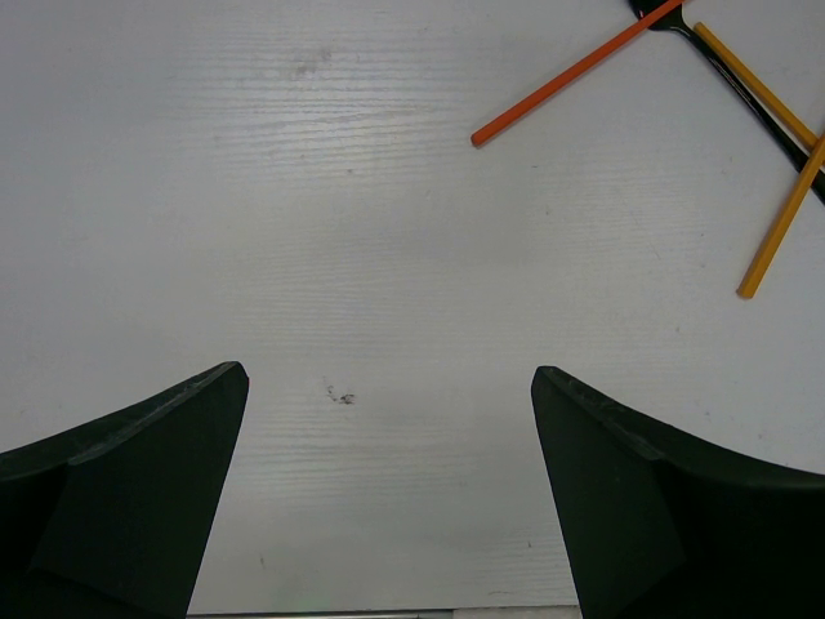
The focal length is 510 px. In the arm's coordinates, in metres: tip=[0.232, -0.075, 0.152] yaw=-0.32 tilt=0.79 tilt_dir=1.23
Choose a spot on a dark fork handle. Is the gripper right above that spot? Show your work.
Dark fork handle: at (794, 154)
Spot straight below the gripper: (392, 325)
Offset right in the picture ~ 0.220 m
Offset up in the picture ~ 0.096 m
Picture right, in the arm's axes = (cos(yaw), sin(yaw)) = (cos(-0.32), sin(-0.32)) = (0.949, -0.315)
Picture up, in the arm's axes = (-sin(yaw), cos(yaw)) = (0.315, 0.949)
Move = offset right * picture right + offset up * picture up = 0.220 * (0.949, -0.315) + 0.096 * (0.315, 0.949) = (0.239, 0.022) m
New position = tip + move = (0.232, -0.075) + (0.239, 0.022) = (0.471, -0.053) m
Length of the move = sqrt(0.239**2 + 0.022**2) = 0.240 m
Lined up (within 0.02 m)? 0.240 >= 0.02, so no
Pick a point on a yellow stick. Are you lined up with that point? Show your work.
Yellow stick: at (786, 216)
Spot straight below the gripper: (392, 325)
Offset right in the picture ~ 0.218 m
Offset up in the picture ~ 0.063 m
Picture right, in the arm's axes = (cos(yaw), sin(yaw)) = (cos(-0.32), sin(-0.32)) = (0.949, -0.315)
Picture up, in the arm's axes = (-sin(yaw), cos(yaw)) = (0.315, 0.949)
Move = offset right * picture right + offset up * picture up = 0.218 * (0.949, -0.315) + 0.063 * (0.315, 0.949) = (0.227, -0.009) m
New position = tip + move = (0.232, -0.075) + (0.227, -0.009) = (0.459, -0.084) m
Length of the move = sqrt(0.227**2 + (-0.009)**2) = 0.227 m
Lined up (within 0.02 m)? 0.227 >= 0.02, so no
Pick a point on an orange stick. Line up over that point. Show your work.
Orange stick: at (487, 132)
Spot straight below the gripper: (392, 325)
Offset right in the picture ~ 0.051 m
Offset up in the picture ~ 0.106 m
Picture right, in the arm's axes = (cos(yaw), sin(yaw)) = (cos(-0.32), sin(-0.32)) = (0.949, -0.315)
Picture up, in the arm's axes = (-sin(yaw), cos(yaw)) = (0.315, 0.949)
Move = offset right * picture right + offset up * picture up = 0.051 * (0.949, -0.315) + 0.106 * (0.315, 0.949) = (0.082, 0.085) m
New position = tip + move = (0.232, -0.075) + (0.082, 0.085) = (0.314, 0.010) m
Length of the move = sqrt(0.082**2 + 0.085**2) = 0.118 m
Lined up to begin with (within 0.02 m)? 0.118 >= 0.02, so no
